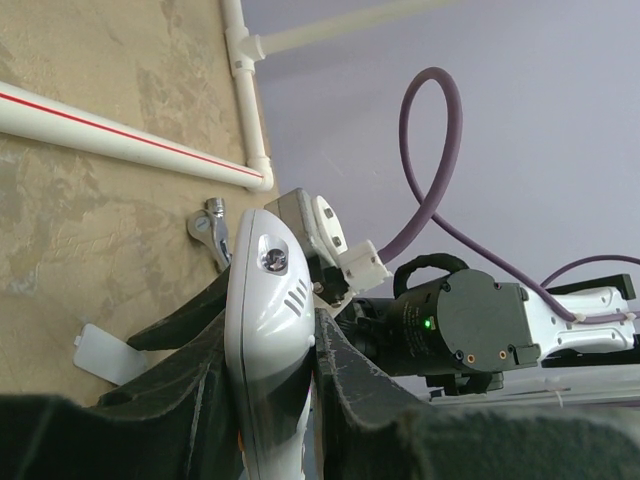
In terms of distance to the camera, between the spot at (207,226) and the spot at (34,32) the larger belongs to the spot at (207,226).
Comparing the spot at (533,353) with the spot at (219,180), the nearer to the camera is the spot at (533,353).
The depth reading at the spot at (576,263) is 771mm.
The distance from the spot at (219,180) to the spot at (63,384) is 285mm.
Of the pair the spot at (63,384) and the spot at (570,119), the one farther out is the spot at (570,119).
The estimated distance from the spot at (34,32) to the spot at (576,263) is 830mm.
